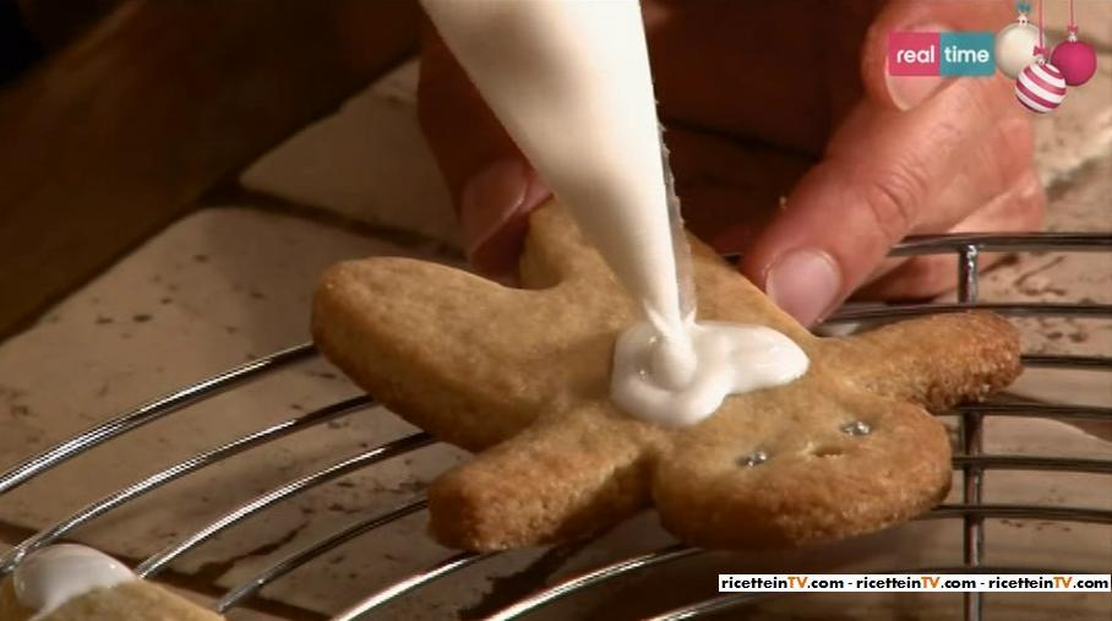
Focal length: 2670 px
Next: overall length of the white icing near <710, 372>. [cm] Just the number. 2.9
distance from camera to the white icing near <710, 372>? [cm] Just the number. 39.9
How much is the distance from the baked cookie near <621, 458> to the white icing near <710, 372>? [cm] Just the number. 2.1
